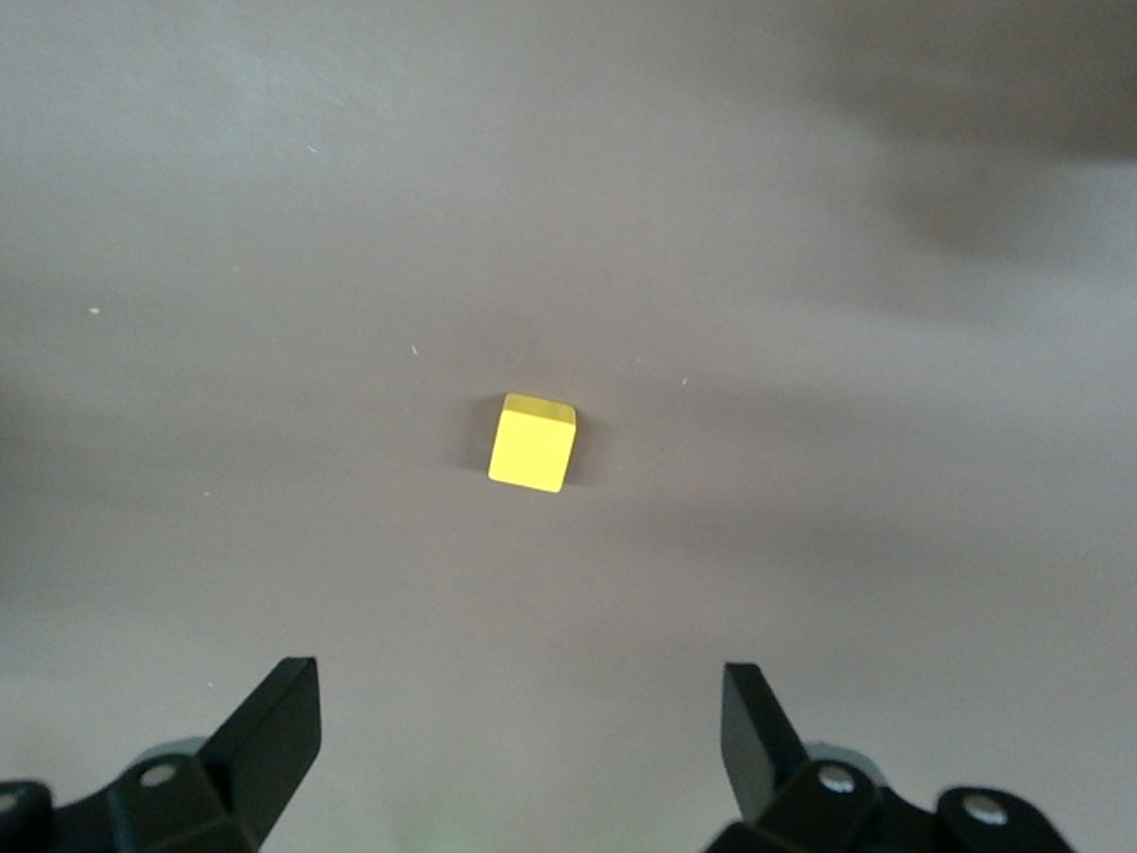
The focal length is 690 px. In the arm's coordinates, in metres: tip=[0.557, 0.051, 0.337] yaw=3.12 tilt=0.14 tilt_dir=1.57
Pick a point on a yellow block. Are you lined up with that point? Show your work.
Yellow block: at (533, 441)
Spot straight below the gripper: (550, 391)
Error right in the image ≈ -0.011 m
Error up in the image ≈ -0.025 m
Image right, in the arm's axes = (cos(yaw), sin(yaw)) = (cos(3.12), sin(3.12)) = (-1.000, 0.022)
Image up, in the arm's axes = (-sin(yaw), cos(yaw)) = (-0.022, -1.000)
Move = error right * image right + error up * image up = -0.011 * (-1.000, 0.022) + (-0.025) * (-0.022, -1.000) = (0.012, 0.025) m
Target = tip + move = (0.557, 0.051) + (0.012, 0.025) = (0.569, 0.076) m
Length of the move = sqrt(0.012^2 + 0.025^2) = 0.028 m
Lined up (within 0.02 m)? 0.028 >= 0.02, so no
